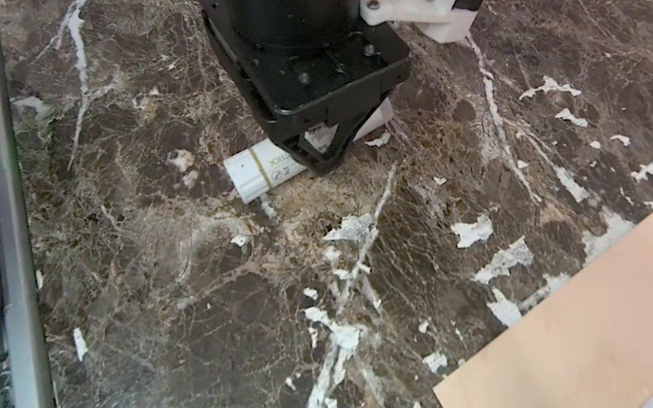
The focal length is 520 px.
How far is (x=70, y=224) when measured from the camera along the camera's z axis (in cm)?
32.8

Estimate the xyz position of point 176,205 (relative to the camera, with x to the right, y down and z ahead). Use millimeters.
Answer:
(-78, -2, 324)

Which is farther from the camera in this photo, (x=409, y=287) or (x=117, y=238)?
(x=117, y=238)

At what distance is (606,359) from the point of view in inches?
9.48

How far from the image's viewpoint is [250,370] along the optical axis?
0.276 metres

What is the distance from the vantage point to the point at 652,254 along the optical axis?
0.257 metres

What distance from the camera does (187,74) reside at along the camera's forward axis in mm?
368

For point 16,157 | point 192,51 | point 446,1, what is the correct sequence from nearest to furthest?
point 446,1, point 16,157, point 192,51

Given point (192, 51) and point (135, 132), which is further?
point (192, 51)

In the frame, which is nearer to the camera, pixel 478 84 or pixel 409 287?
pixel 409 287

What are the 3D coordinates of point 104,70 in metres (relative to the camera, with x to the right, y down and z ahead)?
(-0.139, -0.085, 0.379)

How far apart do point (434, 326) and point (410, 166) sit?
8.9cm

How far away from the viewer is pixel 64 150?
13.88 inches

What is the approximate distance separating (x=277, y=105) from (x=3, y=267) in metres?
0.185

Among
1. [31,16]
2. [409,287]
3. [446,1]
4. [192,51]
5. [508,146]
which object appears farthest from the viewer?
[31,16]

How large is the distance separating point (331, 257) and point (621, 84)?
22.1cm

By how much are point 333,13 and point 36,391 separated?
209 mm

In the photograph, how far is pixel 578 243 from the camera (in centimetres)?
27.4

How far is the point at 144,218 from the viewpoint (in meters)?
0.323

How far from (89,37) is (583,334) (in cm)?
36.3

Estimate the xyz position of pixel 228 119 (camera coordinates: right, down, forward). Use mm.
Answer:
(-57, -51, 346)

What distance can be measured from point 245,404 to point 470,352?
106 mm

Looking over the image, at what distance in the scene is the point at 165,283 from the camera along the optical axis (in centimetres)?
30.4
